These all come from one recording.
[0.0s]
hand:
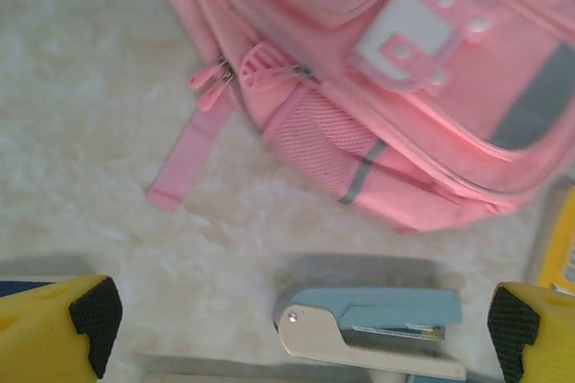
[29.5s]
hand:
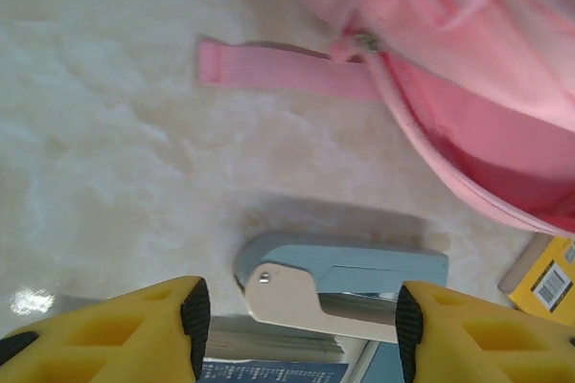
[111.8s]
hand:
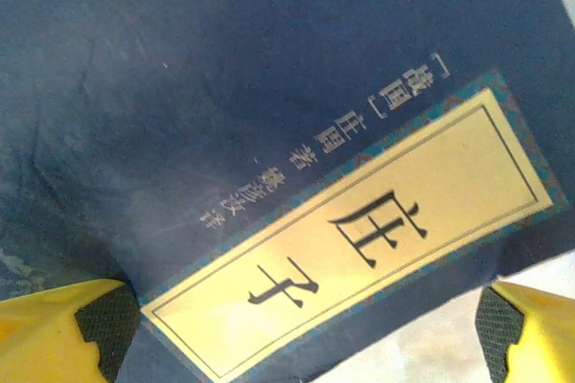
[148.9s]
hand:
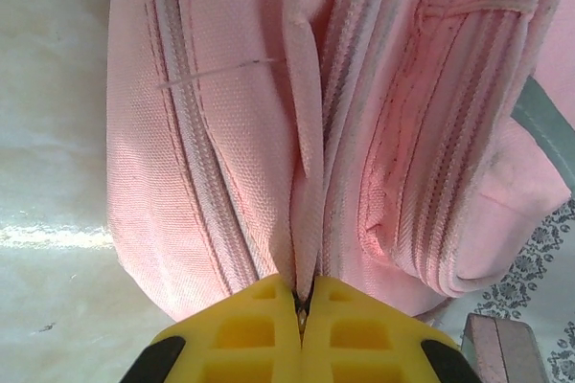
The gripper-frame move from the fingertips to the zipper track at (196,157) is 2.8 cm left, 2.9 cm up and 1.9 cm forward.
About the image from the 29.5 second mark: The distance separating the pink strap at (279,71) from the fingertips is 17.8 cm.
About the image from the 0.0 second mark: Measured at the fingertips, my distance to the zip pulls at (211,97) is 25.0 cm.
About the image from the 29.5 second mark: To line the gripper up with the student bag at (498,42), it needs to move 8.2 cm right.
